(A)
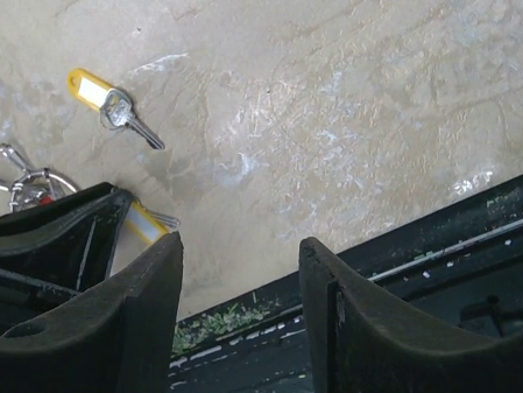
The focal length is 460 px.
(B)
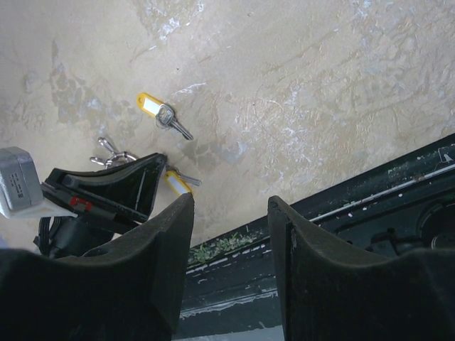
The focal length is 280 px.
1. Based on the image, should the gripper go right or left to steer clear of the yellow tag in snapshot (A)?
Right.
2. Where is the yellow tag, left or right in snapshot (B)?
Left.
